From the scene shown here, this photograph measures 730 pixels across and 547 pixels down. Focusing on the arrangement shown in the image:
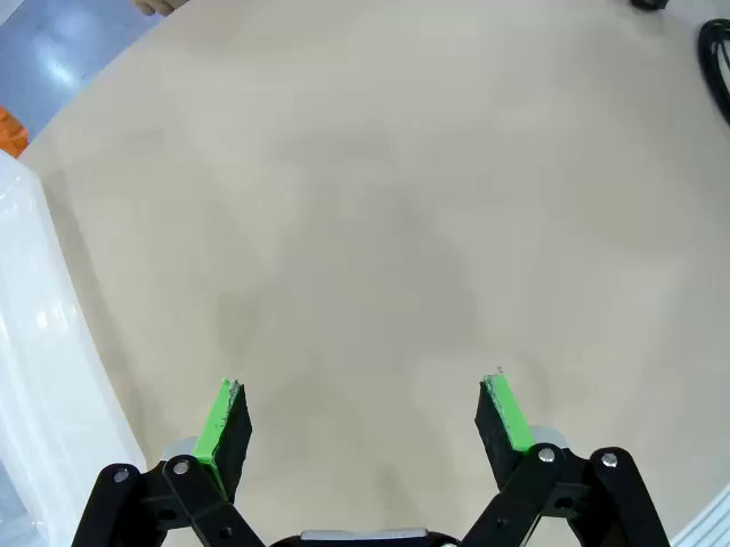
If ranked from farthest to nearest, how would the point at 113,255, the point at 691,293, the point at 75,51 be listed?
the point at 75,51
the point at 113,255
the point at 691,293

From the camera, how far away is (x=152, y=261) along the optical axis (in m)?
0.267

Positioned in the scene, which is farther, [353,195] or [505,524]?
[353,195]

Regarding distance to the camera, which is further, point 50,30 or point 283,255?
point 50,30

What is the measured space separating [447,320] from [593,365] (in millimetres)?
99

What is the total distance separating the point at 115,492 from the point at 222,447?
0.036 metres

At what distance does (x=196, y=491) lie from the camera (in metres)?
0.083

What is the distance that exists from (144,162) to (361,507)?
0.290 meters

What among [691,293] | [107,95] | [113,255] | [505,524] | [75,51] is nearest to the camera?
[505,524]

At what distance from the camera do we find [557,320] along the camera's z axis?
0.232 metres

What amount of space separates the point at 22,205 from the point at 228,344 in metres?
0.202

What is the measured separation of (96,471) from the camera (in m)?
0.183

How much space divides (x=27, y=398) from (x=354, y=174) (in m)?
0.234

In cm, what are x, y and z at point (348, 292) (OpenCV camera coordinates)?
(-1.0, 0.7, 24.9)

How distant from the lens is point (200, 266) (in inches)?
10.30

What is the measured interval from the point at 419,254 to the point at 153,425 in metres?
0.217

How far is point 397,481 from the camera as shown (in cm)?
23.2

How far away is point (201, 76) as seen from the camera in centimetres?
28.0

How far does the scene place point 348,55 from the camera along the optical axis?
0.267 metres

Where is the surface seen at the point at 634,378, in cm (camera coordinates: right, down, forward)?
(17.4, 6.4, 22.2)

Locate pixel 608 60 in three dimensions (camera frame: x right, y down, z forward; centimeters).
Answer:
(18.6, -16.8, 24.6)

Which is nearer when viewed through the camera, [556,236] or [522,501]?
[522,501]

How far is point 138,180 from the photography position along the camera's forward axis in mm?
276
